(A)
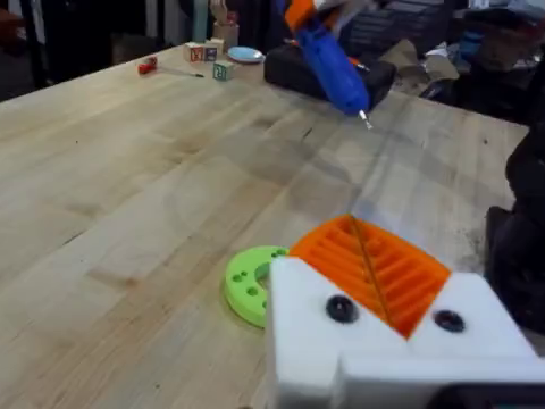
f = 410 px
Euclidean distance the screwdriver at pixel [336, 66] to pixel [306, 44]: 4.7 cm
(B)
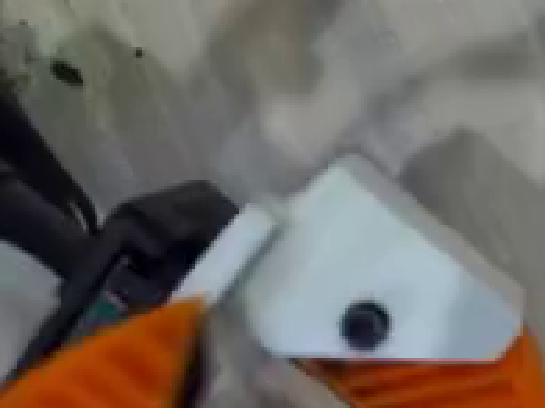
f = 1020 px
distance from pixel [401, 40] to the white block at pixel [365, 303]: 18.8 cm
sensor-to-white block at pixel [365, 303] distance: 20.6 cm
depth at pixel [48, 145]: 42.2 cm
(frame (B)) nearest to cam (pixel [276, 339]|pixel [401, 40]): Pixel [276, 339]
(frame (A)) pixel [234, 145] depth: 60.8 cm
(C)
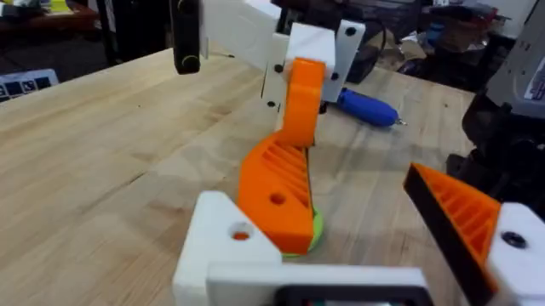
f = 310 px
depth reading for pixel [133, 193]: 38.4 cm
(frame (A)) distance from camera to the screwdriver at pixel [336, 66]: 49.6 cm
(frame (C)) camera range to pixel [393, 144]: 56.3 cm
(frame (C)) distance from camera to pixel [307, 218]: 14.5 cm
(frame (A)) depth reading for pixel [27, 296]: 33.3 cm
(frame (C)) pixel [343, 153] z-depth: 51.3 cm
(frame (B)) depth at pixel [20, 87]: 42.2 cm
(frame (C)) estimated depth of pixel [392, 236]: 38.0 cm
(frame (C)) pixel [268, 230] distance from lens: 13.9 cm
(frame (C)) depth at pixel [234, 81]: 69.9 cm
